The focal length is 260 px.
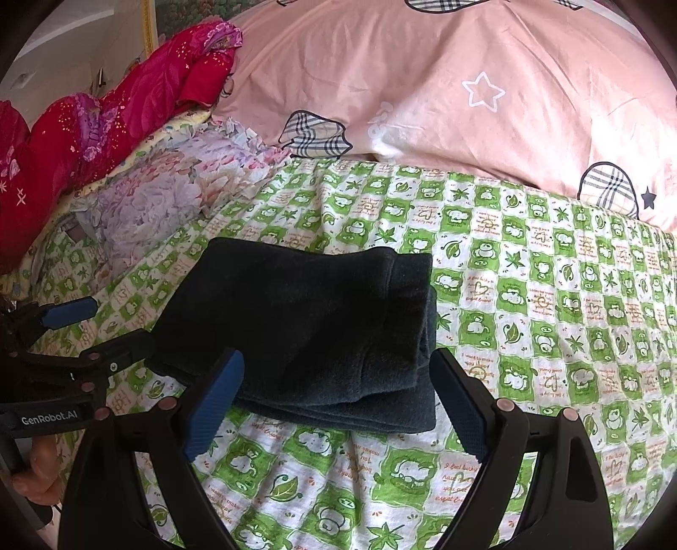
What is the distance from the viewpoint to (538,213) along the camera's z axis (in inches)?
10.69

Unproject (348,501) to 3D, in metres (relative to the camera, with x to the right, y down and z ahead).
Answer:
(0.009, 0.152, 0.129)

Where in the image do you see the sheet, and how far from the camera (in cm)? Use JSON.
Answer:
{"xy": [550, 339], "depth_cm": 19.1}

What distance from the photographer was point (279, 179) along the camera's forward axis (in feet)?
1.472

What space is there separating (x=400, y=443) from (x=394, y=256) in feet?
0.466

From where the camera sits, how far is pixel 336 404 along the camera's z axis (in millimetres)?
153

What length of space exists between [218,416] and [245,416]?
0.124m

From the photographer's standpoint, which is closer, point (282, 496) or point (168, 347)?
point (282, 496)

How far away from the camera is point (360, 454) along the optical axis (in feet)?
0.505

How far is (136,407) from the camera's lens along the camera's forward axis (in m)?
0.184

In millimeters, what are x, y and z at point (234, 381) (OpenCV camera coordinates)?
(-44, 45, 101)

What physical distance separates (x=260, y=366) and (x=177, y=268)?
267 millimetres

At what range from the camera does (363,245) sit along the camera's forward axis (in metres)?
0.309

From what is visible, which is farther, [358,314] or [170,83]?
[170,83]

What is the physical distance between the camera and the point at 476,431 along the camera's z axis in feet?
0.215

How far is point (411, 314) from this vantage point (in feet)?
0.505

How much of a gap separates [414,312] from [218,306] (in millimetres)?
154

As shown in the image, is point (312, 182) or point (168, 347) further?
point (312, 182)
